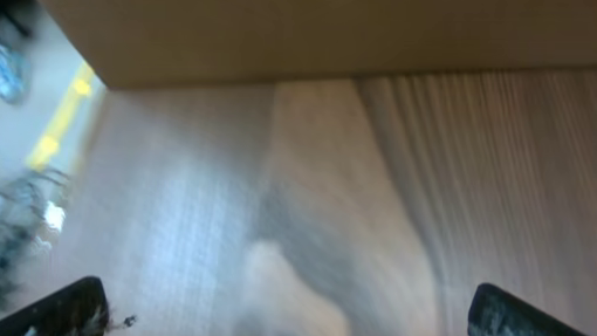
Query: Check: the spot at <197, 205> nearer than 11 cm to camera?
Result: nope
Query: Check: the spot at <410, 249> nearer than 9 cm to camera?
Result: nope
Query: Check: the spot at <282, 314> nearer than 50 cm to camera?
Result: yep
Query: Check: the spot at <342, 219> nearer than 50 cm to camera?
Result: yep
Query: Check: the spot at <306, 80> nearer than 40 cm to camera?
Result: yep
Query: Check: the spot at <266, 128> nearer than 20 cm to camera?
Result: nope
